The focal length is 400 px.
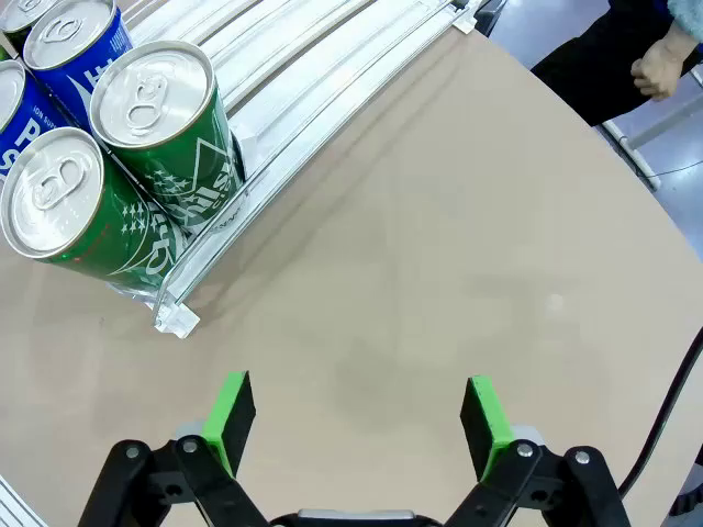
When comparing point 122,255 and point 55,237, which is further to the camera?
point 122,255

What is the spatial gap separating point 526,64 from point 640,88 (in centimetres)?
107.9

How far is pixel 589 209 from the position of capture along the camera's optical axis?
12.20 inches

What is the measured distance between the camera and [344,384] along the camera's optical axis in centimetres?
25.7

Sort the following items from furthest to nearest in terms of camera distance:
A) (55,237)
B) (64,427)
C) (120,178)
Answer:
(64,427) → (120,178) → (55,237)

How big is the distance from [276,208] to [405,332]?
12.4cm

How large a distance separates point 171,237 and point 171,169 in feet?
0.24

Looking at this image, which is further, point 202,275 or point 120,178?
point 202,275

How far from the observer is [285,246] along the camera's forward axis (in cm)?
26.5

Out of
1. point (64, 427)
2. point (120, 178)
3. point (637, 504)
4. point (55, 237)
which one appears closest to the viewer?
point (55, 237)

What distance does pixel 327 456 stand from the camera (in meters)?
0.25

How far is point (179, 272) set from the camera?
240 millimetres

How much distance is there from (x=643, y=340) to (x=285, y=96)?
1.267ft

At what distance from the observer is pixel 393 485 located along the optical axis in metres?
0.25

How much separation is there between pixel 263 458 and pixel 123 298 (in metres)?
0.15

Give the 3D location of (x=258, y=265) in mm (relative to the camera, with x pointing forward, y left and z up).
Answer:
(261, 61, 6)

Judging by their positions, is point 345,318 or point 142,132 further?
point 345,318

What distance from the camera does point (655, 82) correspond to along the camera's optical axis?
492mm

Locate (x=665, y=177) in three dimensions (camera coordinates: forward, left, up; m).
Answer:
(1.445, -1.531, 0.468)

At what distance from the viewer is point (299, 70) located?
0.935 ft

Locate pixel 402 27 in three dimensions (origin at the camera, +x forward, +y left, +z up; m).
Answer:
(0.307, -0.047, 0.221)

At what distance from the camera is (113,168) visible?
5.20 inches

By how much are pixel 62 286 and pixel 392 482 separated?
27.9 centimetres
